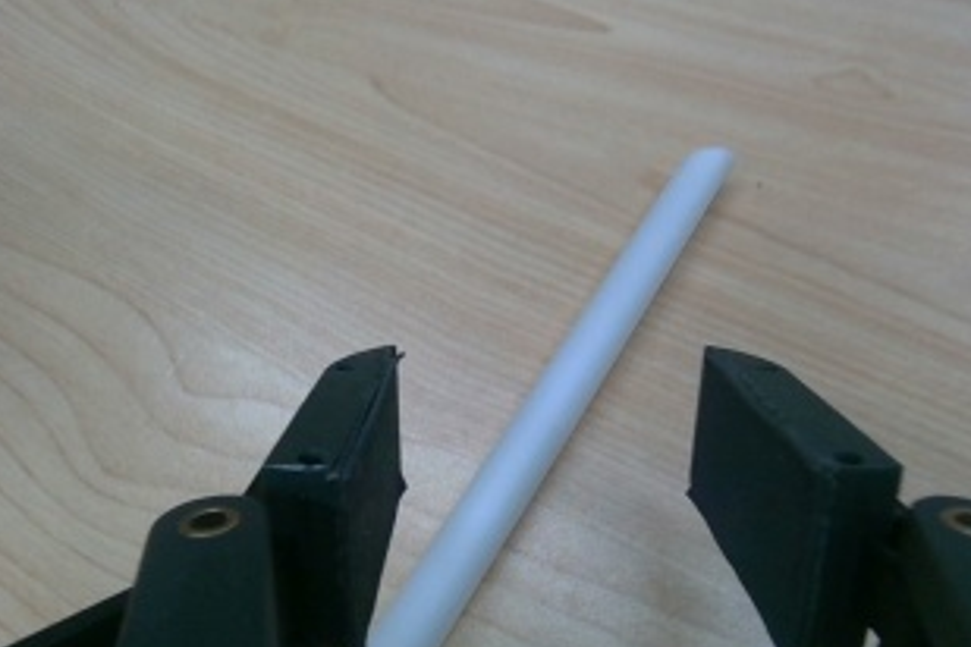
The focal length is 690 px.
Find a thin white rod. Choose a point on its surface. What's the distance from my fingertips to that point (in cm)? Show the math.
Where the fingertips would meet: pixel (546, 394), depth ≈ 11.2 cm
Thin white rod: pixel (551, 419), depth ≈ 14.3 cm
Ahead = object depth - fingertip depth = 14.3 - 11.2 = 3.1 cm
Right of the fingertips ≈ 0.4 cm
Down from the fingertips ≈ 0.7 cm
Distance = √(ahead² + right² + down²) = √(3.1² + 0.4² + 0.7²) = 3.2 cm
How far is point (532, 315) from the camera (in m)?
0.163
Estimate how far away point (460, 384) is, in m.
0.156
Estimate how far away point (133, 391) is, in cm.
16.3
